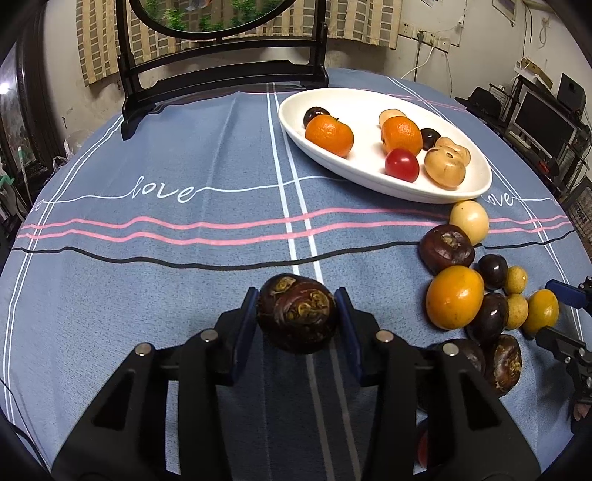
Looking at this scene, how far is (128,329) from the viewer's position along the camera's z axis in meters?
0.10

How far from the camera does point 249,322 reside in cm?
9.4

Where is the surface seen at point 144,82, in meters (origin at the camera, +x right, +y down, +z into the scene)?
(-0.716, -0.720, 0.712)

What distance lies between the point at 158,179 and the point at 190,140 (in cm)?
7.5

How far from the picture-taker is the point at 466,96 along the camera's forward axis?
88.4 cm

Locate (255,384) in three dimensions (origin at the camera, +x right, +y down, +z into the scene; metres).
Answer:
(-0.020, 0.075, 0.094)

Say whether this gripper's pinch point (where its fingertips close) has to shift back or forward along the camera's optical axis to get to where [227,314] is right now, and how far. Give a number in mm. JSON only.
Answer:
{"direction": "back", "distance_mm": 37}

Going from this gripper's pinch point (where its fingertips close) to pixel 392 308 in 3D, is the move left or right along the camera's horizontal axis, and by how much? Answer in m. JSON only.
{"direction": "right", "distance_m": 0.057}

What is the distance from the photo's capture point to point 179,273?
0.418 feet

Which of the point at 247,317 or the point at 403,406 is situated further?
the point at 247,317

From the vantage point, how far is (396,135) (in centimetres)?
18.3

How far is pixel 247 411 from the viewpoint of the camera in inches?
3.31

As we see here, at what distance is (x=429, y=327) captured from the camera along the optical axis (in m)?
0.11

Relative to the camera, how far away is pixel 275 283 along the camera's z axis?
0.371 feet

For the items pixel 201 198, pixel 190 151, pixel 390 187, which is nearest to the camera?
pixel 390 187

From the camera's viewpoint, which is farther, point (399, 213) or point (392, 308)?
point (399, 213)

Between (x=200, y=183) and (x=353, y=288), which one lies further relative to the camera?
(x=200, y=183)

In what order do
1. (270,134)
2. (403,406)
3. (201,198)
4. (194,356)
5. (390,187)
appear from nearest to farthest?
(403,406) → (194,356) → (390,187) → (201,198) → (270,134)

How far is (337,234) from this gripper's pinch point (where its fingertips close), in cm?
5.1

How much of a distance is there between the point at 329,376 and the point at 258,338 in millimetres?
43

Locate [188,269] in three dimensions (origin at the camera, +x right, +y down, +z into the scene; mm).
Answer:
(-67, 22, 130)

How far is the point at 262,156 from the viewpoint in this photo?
0.21 m

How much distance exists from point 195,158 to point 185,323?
164 millimetres

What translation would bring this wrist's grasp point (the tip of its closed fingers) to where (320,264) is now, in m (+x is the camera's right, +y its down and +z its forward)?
(0.015, -0.016, 0.009)

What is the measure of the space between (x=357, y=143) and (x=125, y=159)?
0.28 metres

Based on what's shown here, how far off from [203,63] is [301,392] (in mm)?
1127

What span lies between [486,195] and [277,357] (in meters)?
0.28
